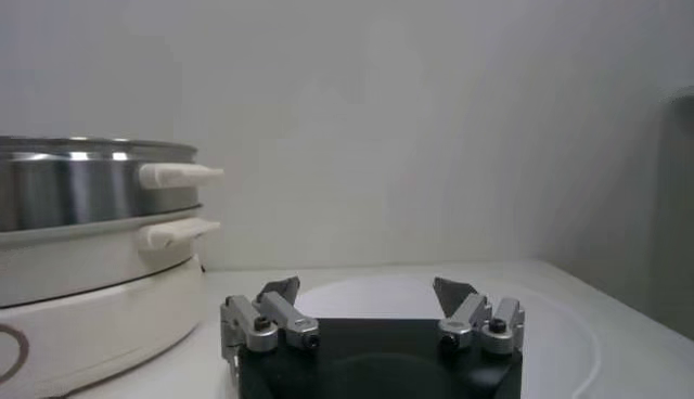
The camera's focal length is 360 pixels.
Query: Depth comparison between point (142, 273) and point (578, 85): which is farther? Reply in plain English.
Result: Point (578, 85) is farther.
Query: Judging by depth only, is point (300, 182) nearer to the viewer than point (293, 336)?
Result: No.
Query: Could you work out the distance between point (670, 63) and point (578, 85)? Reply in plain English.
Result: 6.1 inches or so.
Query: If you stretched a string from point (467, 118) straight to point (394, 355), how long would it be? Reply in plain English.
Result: approx 23.5 inches
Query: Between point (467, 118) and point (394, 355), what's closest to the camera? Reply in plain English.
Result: Point (394, 355) is closer.
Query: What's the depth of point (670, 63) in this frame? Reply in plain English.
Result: Roughly 24.5 inches.
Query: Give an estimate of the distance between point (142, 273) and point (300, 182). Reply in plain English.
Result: Roughly 15.1 inches in a straight line.
